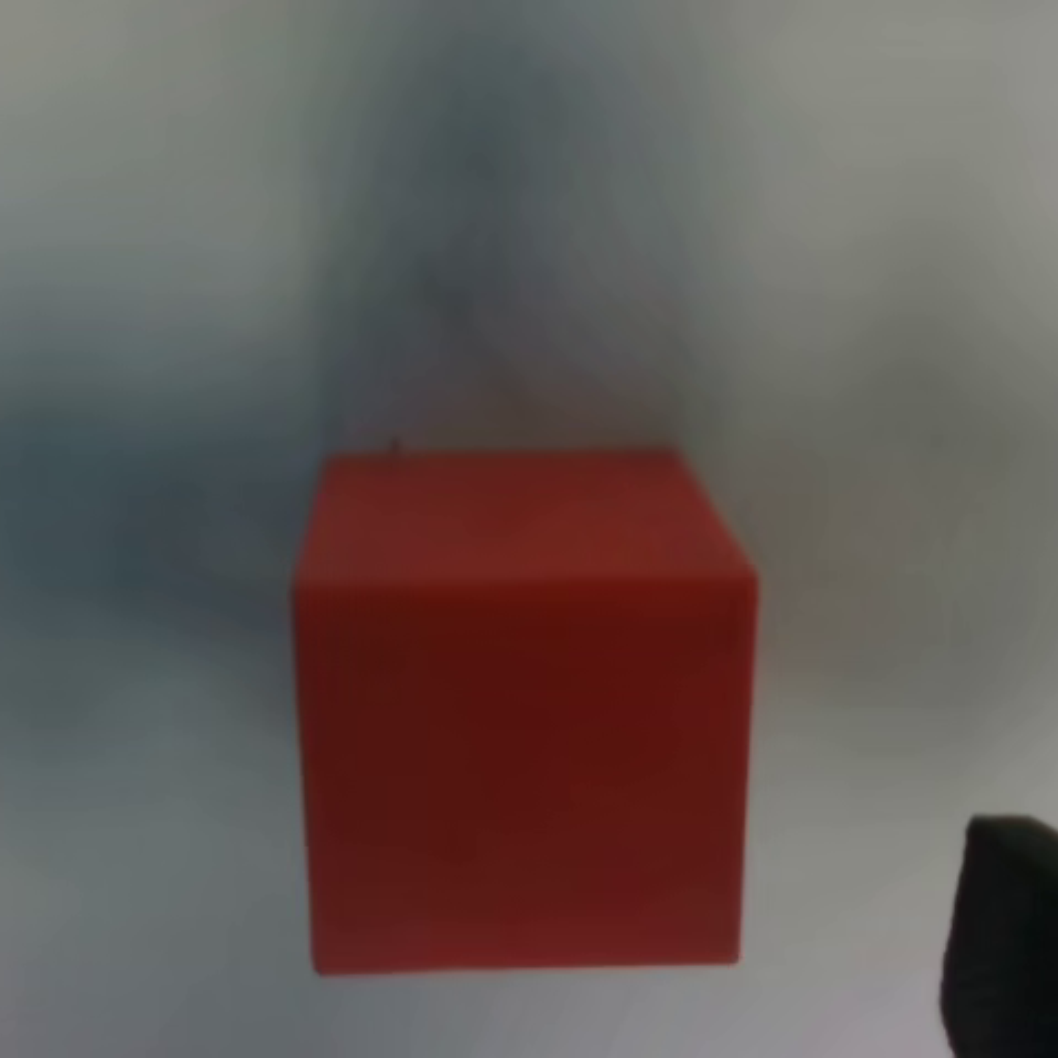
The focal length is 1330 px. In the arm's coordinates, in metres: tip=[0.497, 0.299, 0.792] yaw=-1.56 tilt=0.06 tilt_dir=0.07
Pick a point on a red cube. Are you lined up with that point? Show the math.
Red cube: pixel (519, 706)
Where the gripper would land: (472, 771)
Offset right in the picture ~ 0.005 m
Offset up in the picture ~ 0.007 m
Picture right, in the arm's axes = (cos(yaw), sin(yaw)) = (cos(-1.56), sin(-1.56)) = (0.011, -1.000)
Picture up, in the arm's axes = (-sin(yaw), cos(yaw)) = (1.000, 0.011)
Move = offset right * picture right + offset up * picture up = 0.005 * (0.011, -1.000) + 0.007 * (1.000, 0.011) = (0.007, -0.005) m
New position = tip + move = (0.497, 0.299) + (0.007, -0.005) = (0.504, 0.294) m
Length of the move = sqrt(0.007**2 + (-0.005)**2) = 0.009 m
Lined up (within 0.02 m)? 0.009 < 0.02, so yes
